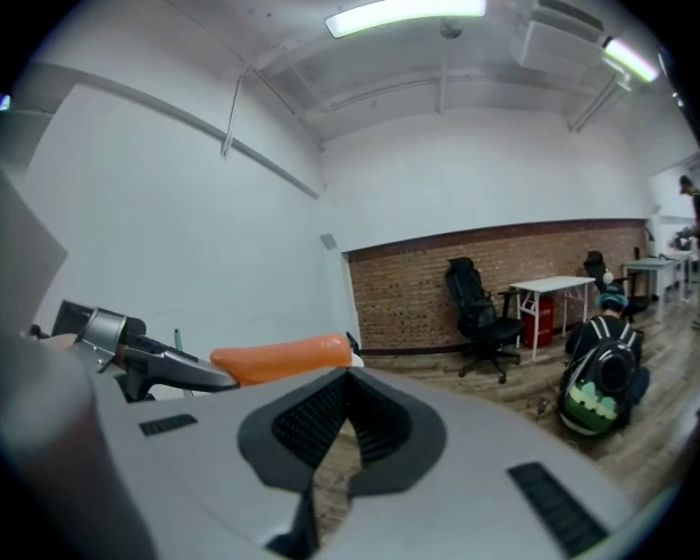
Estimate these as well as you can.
Operator: What distance separates the point at (293, 297) from the camera?
Robot: 1.38 meters.
Operator: I want to know how far the carrot at (282, 356) is from the camera.
Robot: 0.17 meters.
Operator: Looking at this photo, what's the depth of the point at (276, 273)?
Robot: 1.23 meters.
Operator: Tell me the distance from the camera to the point at (286, 148).
Robot: 1.39 meters.
Operator: Does the point at (383, 331) sit beyond the 5 meters mark from the camera? (Y/N)
Robot: N.
Operator: the depth at the point at (248, 352)?
Robot: 0.17 meters.
